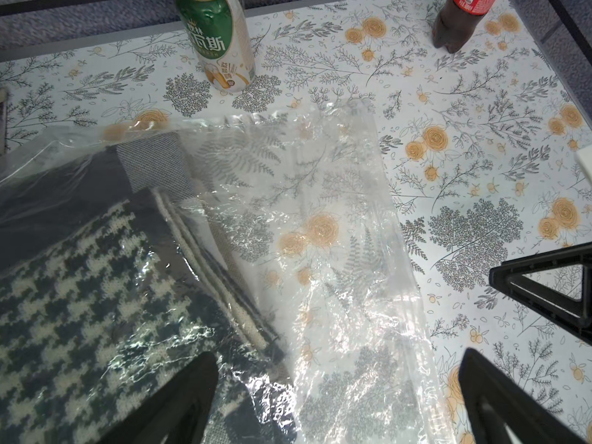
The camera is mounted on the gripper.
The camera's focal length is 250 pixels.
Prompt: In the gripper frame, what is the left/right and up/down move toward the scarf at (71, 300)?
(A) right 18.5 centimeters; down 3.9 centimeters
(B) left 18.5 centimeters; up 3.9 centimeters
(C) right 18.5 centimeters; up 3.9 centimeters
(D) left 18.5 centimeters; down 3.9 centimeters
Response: D

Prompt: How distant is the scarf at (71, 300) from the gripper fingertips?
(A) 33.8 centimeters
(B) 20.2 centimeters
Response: B

